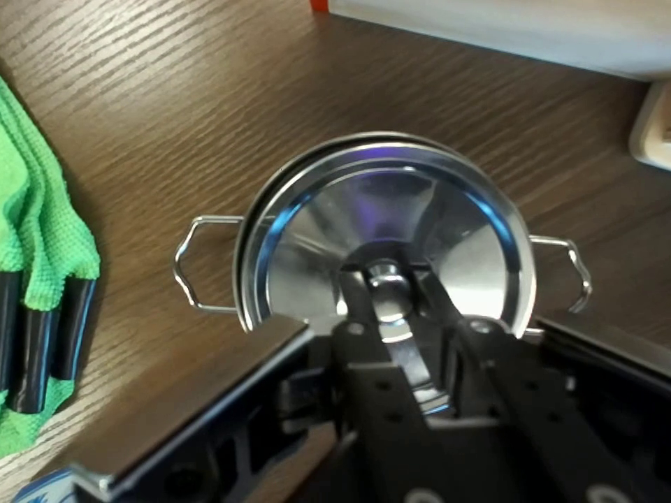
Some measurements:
### What distance is pixel 472,49 from the camera at, in inches? Number only.
7.5

### I want to know how far pixel 370,269 is from pixel 623,62. I need it in inches. Number only.
4.2

### what depth is pixel 333,210 at
I need it in inches. Number only.
7.0

### delta depth pixel 626,275 vs pixel 623,62, in inches? Number only.
1.5

### Work out how far pixel 590,113 is from the camera's viewpoint. I need it in inches. Number only.
7.7

